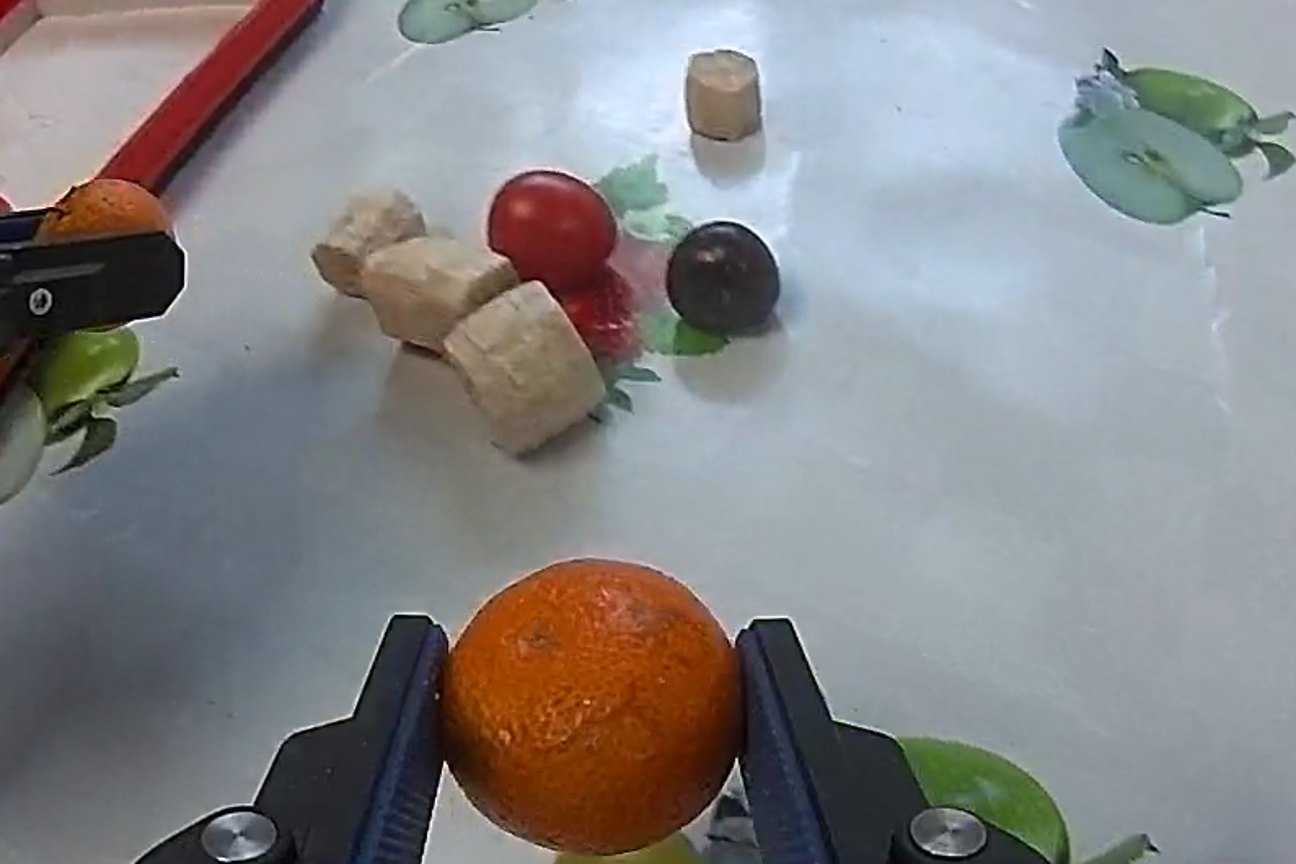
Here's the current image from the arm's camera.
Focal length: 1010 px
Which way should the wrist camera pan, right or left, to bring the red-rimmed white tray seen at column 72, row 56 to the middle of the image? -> Left
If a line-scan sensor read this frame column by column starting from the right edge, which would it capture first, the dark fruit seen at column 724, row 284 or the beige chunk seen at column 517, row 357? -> The dark fruit
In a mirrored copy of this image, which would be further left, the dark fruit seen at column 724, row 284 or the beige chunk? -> The dark fruit
